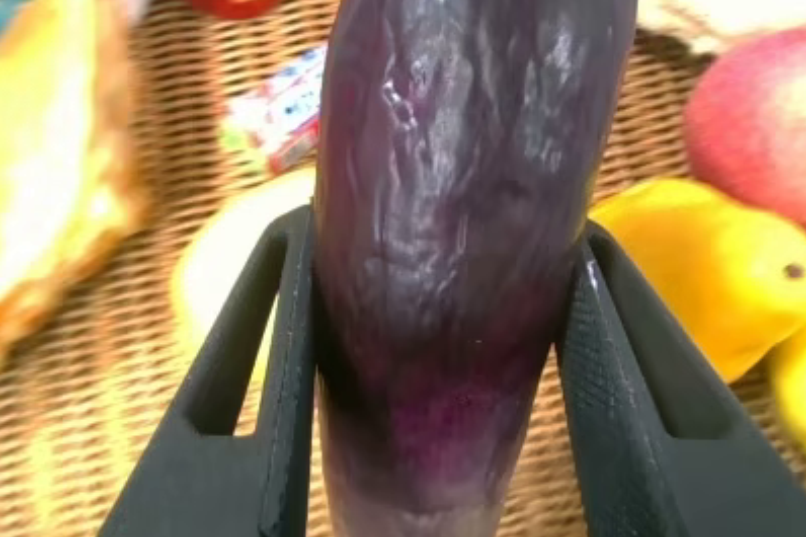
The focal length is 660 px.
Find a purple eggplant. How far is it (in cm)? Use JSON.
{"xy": [478, 152], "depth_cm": 8.3}
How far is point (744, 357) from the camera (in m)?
0.191
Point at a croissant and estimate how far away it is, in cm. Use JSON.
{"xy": [3, 215], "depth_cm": 20.9}
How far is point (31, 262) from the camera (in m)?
0.206
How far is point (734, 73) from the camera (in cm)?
22.4
